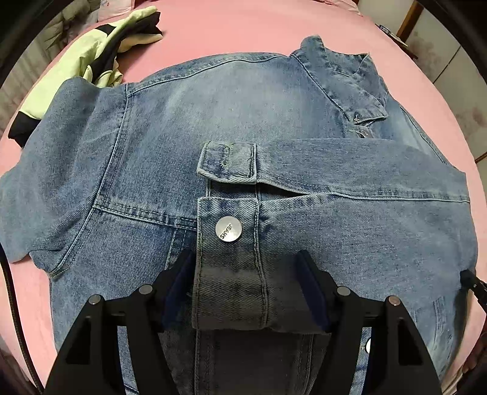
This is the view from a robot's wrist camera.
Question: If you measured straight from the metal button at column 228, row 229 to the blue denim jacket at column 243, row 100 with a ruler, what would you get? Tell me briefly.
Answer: 113 mm

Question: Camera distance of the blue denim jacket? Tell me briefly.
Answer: Roughly 146 mm.

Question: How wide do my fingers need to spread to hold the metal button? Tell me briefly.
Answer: 15 mm

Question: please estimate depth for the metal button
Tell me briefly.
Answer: Close to 105 mm.

